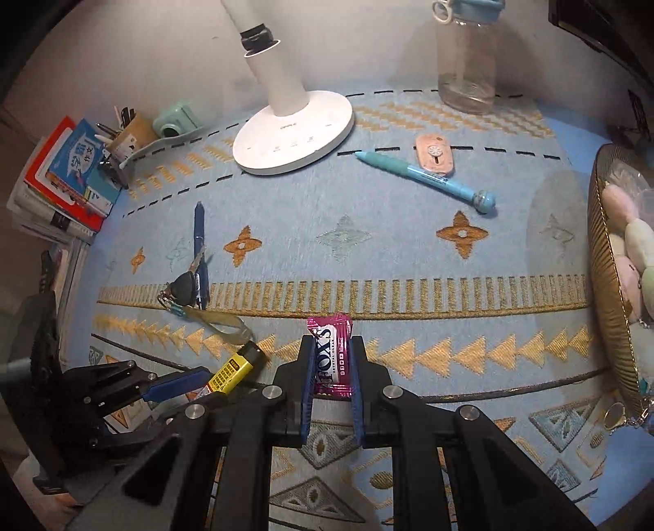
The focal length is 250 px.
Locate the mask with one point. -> can't see any mask
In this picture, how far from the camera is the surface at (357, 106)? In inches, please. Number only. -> 10.5
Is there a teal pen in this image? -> yes
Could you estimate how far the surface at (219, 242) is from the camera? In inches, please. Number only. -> 9.6
